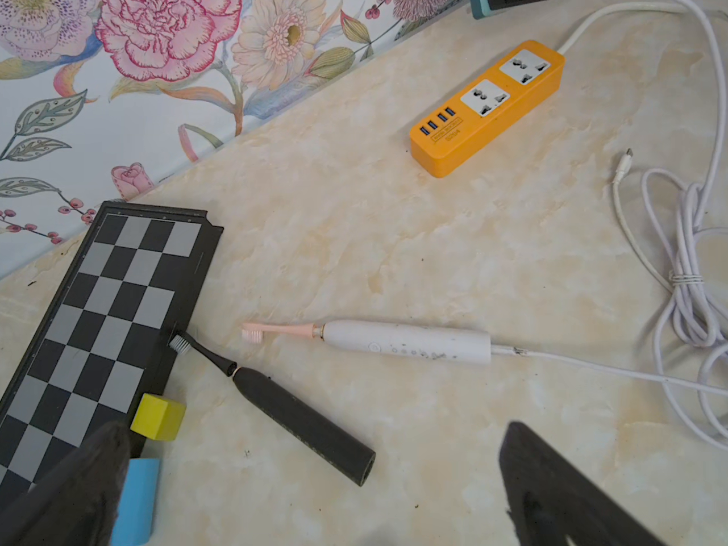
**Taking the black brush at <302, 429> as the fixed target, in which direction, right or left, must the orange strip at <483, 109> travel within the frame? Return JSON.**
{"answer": "left"}

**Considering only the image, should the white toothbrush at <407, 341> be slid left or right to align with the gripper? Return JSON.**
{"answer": "left"}

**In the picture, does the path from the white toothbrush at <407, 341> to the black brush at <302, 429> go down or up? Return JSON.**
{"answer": "down"}

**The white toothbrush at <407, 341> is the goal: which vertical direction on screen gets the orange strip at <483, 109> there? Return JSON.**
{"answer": "down"}

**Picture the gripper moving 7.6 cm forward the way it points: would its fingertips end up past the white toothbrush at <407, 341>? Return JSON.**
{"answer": false}

